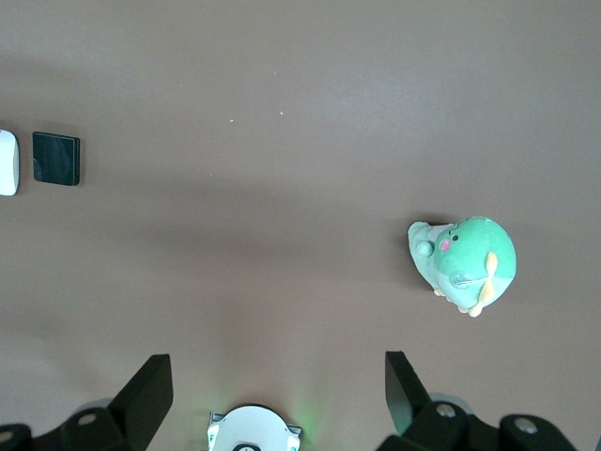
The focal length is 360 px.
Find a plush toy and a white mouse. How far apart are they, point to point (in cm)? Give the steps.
Plush toy: at (466, 257), depth ≈ 45.9 cm
White mouse: at (9, 147), depth ≈ 61.3 cm
Offset across the image ≈ 72.8 cm
Depth offset = 61.3 - 45.9 = 15.4 cm
Distance = √(offset across the image² + depth offset²) = √(72.8² + 15.4²) = 74.4 cm
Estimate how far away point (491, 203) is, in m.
0.606
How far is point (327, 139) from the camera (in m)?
0.596
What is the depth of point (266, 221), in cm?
63.5
